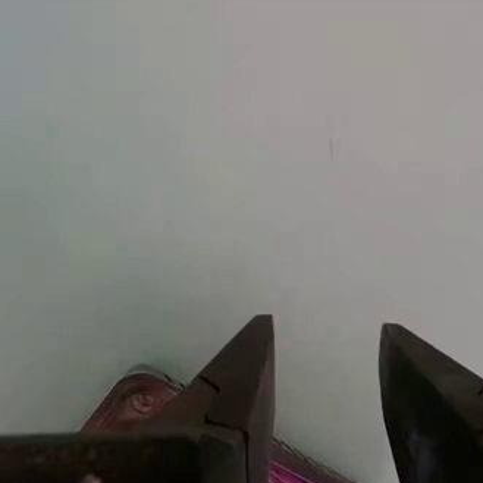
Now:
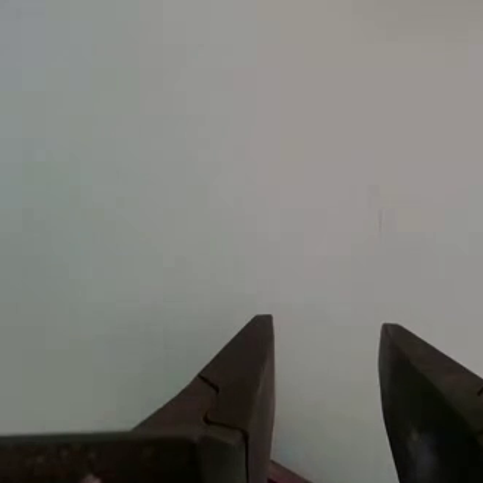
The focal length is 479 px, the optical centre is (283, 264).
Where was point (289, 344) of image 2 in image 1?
[229, 278]
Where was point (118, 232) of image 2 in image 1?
[32, 145]
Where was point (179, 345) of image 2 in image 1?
[105, 275]
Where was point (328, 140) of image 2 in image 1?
[278, 51]
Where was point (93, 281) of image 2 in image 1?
[4, 199]
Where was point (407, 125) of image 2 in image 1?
[369, 40]
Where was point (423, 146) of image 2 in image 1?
[387, 65]
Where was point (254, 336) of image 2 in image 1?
on the gripper
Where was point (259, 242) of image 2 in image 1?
[196, 165]
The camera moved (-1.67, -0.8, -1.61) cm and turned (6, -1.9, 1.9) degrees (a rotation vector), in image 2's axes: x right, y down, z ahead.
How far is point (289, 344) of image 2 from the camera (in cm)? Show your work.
Match in image 1: (229, 278)
Lens distortion: small
Corrected for the turn = (229, 278) rotated by (-6, 1.9, -1.9) degrees = (246, 330)
Parallax in x = 246 - 289 = -43 px
Pixels from centre = 246 - 283 = -37 px
Depth = (focal length × move right - pixels from centre × move ahead) / parallax = (479 × (-1.67) - (-37) × (-1.61)) / (-43) = (-799.93 - 59.57) / (-43) = -859.5 / (-43) = 20.0 cm
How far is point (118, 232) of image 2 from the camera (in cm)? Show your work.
Match in image 1: (32, 145)
Lens distortion: small
Corrected for the turn = (32, 145) rotated by (-6, 1.9, -1.9) degrees = (54, 206)
Parallax in x = 54 - 118 = -64 px
Pixels from centre = 54 - 283 = -229 px
Depth = (focal length × move right - pixels from centre × move ahead) / parallax = (479 × (-1.67) - (-229) × (-1.61)) / (-64) = (-799.93 - 368.69) / (-64) = -1168.62 / (-64) = 18.3 cm
